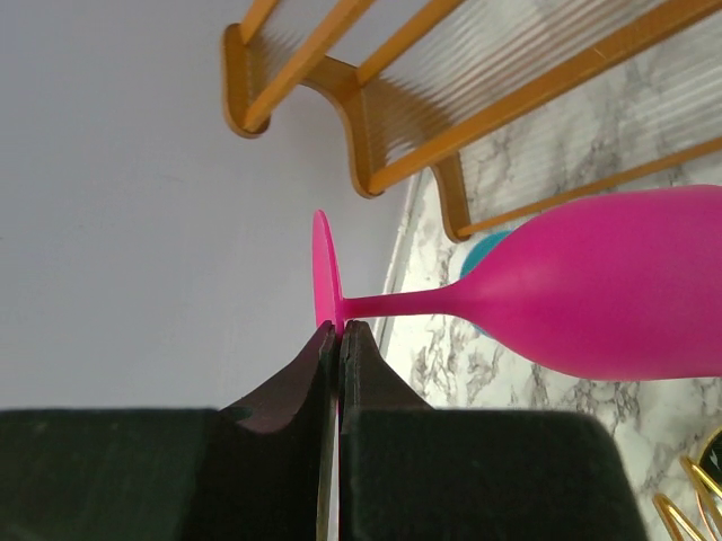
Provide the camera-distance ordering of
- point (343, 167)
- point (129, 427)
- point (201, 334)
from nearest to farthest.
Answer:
point (129, 427) → point (201, 334) → point (343, 167)

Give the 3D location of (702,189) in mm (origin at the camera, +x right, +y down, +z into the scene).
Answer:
(129, -33, 167)

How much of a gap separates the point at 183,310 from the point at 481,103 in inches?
17.23

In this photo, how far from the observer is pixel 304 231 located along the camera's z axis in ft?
1.924

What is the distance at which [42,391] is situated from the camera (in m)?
0.460

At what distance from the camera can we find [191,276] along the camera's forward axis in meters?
0.516

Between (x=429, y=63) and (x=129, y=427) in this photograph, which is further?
(x=429, y=63)

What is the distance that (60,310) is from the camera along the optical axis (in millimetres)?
447

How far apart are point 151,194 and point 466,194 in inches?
14.50

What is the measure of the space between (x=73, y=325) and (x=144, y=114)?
0.754 feet

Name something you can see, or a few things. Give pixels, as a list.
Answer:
- bright pink wine glass (587, 292)

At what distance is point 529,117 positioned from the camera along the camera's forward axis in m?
0.494

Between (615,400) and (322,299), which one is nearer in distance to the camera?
(322,299)

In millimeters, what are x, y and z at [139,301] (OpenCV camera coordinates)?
(-252, 28, 490)

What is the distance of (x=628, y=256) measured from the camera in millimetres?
149

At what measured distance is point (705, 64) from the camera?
36.6 cm

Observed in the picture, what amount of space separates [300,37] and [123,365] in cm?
39.9

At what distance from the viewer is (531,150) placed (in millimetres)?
491
